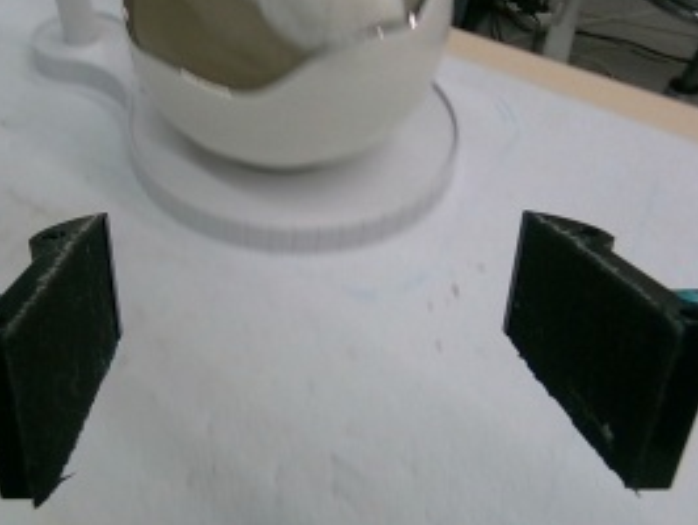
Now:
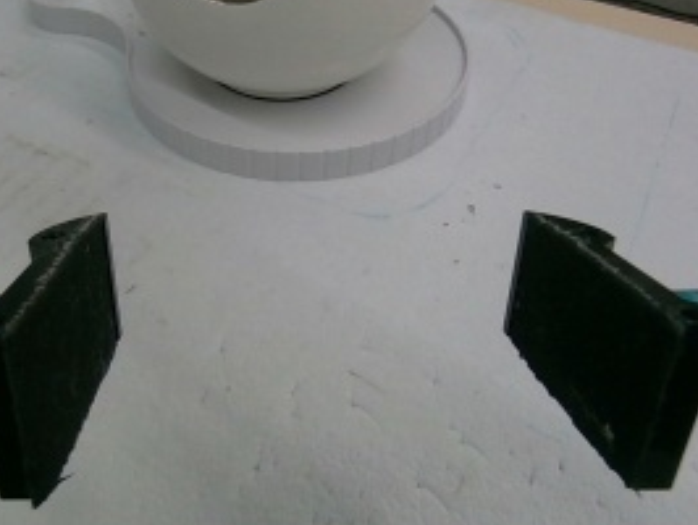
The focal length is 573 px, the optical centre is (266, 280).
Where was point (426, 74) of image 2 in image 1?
[418, 149]
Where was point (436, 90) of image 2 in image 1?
[427, 166]
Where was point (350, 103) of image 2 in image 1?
[343, 176]
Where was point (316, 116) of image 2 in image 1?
[310, 189]
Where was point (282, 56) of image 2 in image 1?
[279, 138]
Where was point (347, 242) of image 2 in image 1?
[335, 320]
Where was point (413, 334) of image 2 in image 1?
[395, 420]
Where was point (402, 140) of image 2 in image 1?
[392, 217]
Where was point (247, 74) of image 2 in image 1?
[245, 150]
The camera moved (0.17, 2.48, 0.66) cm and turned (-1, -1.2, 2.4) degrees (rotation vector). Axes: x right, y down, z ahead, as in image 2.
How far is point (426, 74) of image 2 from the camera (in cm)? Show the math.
Match in image 1: (418, 149)
Lens distortion: small
Corrected for the turn = (418, 149) rotated by (1, 1.2, -2.4) degrees = (426, 131)
Parallax in y = 131 - 74 = 57 px
Pixels from centre = 131 - 280 = -149 px
Depth = (focal length * move down - pixels from centre * move ahead) / parallax = (573 * 2.48 - (-149) * 0.66) / 57 = (1421.04 - (-98.34)) / 57 = 1519.38 / 57 = 26.7 cm
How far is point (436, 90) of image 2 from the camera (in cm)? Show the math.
Match in image 1: (427, 166)
Lens distortion: small
Corrected for the turn = (427, 166) rotated by (1, 1.2, -2.4) degrees = (435, 148)
Parallax in y = 148 - 90 = 58 px
Pixels from centre = 148 - 280 = -132 px
Depth = (focal length * move down - pixels from centre * move ahead) / parallax = (573 * 2.48 - (-132) * 0.66) / 58 = (1421.04 - (-87.12)) / 58 = 1508.16 / 58 = 26.0 cm
